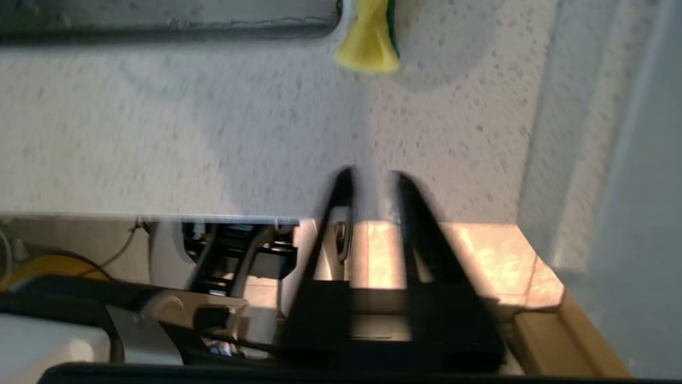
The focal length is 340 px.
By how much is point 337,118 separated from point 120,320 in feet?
1.01

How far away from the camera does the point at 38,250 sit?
4.374 ft

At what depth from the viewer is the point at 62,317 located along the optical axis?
0.32 metres

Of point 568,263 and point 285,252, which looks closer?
point 568,263

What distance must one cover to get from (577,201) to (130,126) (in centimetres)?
24.8

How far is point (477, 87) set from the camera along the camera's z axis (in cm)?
18.2

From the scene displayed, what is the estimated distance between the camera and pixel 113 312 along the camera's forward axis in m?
0.35

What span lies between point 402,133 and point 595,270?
0.385 feet

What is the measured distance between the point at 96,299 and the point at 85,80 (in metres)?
0.29

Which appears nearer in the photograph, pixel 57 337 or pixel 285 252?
pixel 57 337

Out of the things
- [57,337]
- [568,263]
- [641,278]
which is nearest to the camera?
[641,278]

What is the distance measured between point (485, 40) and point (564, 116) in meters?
0.05

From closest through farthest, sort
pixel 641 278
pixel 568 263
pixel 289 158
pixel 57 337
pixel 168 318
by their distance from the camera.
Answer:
pixel 641 278, pixel 568 263, pixel 289 158, pixel 57 337, pixel 168 318

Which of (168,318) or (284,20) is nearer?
(284,20)

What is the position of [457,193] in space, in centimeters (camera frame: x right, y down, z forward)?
(6.9, 0.0, 20.4)

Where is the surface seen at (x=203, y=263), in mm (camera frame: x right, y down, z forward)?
(-356, 181, 883)

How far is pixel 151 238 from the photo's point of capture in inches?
41.58

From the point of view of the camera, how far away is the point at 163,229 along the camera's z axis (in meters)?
1.04

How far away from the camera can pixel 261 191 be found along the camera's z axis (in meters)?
0.22

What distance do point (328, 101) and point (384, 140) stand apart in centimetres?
3.9

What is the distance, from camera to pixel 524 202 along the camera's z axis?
0.20m

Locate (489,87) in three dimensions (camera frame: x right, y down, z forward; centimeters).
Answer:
(7.9, -5.7, 18.1)

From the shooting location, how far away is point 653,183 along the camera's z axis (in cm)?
13.2
